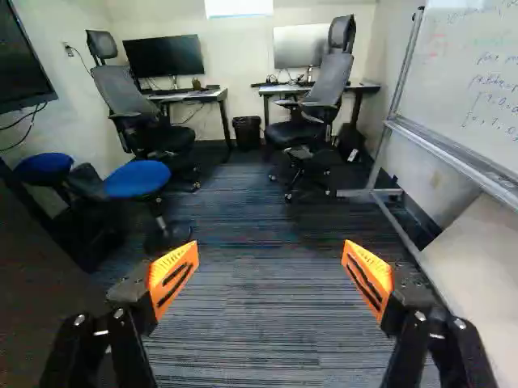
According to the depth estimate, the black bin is 2.46 meters from the camera.
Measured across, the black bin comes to 0.31 meters.
